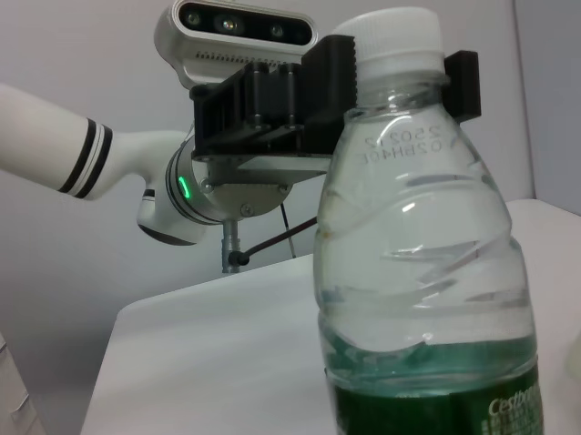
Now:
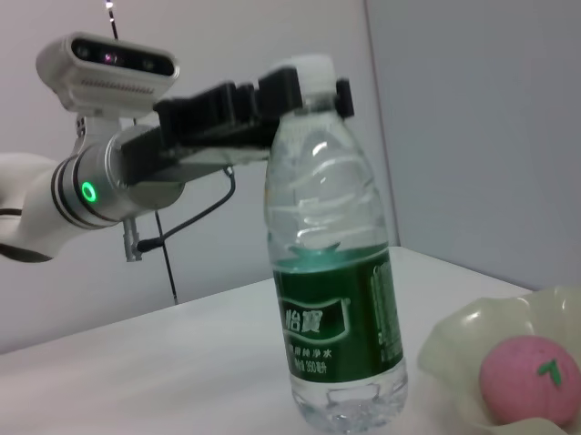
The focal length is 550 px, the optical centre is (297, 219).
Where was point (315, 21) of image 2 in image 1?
out of view
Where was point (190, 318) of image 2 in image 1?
[311, 273]
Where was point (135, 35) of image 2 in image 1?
out of view
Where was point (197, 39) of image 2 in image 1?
out of view
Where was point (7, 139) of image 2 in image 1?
[133, 94]
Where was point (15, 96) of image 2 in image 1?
[138, 50]
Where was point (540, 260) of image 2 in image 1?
out of view
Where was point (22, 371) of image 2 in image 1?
[158, 319]
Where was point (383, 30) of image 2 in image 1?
out of view
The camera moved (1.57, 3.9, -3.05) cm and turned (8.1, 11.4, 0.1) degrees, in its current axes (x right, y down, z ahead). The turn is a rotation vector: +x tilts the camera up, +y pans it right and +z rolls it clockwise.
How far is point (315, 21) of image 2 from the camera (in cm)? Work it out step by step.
In image 1: out of view, so can't triangulate
Estimated depth ≈ 80.2 cm
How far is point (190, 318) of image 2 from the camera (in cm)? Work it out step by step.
In image 1: (311, 273)
Lens distortion: small
With the camera's turn undone = (311, 273) rotated by (-8.1, -11.4, -0.1) degrees = (200, 355)
Disparity in y = 355 − 318 = 37 px
Pixels from centre = 355 − 219 = 136 px
Depth = (focal length × move down − pixels from centre × move ahead) / disparity = (550 × 3.9 − 136 × (-3.05)) / 37 = (2145 − (-414.8)) / 37 = 2559.8 / 37 = 69.2 cm
